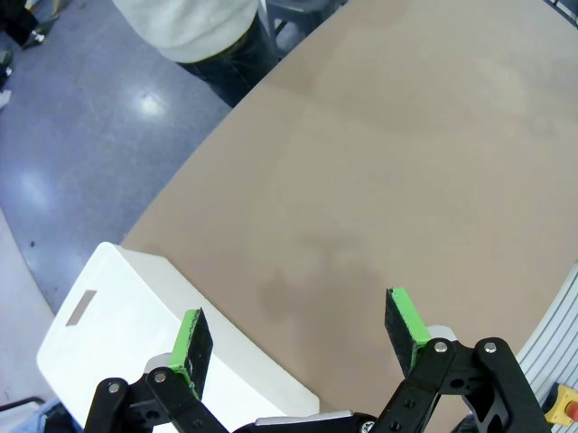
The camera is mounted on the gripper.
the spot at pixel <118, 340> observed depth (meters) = 0.46
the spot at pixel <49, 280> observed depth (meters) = 1.63
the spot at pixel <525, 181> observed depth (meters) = 0.42
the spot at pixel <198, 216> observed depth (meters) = 0.49
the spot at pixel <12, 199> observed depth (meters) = 1.76
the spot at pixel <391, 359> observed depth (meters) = 0.42
